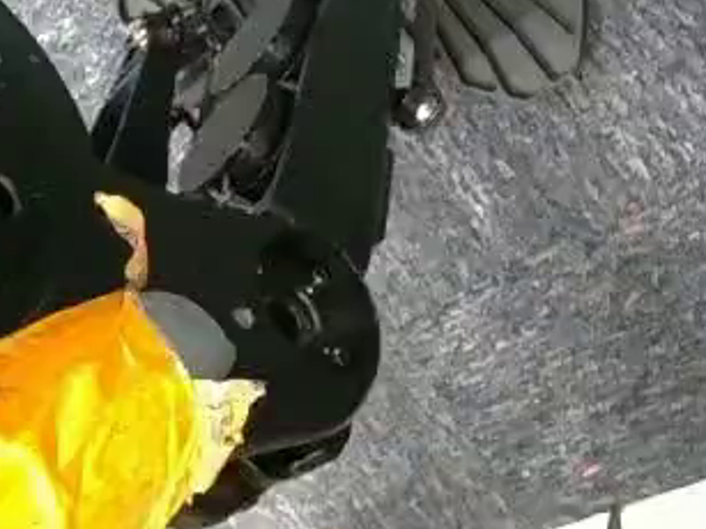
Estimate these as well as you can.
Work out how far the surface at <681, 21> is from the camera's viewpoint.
58.0 centimeters.
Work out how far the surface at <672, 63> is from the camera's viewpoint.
59.0 centimeters.
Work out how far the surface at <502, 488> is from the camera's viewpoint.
76.5 centimeters.
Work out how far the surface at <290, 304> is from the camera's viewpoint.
30.7 centimeters.
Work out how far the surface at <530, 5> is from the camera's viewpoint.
59.8 centimeters.
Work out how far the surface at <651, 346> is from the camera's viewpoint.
66.9 centimeters.
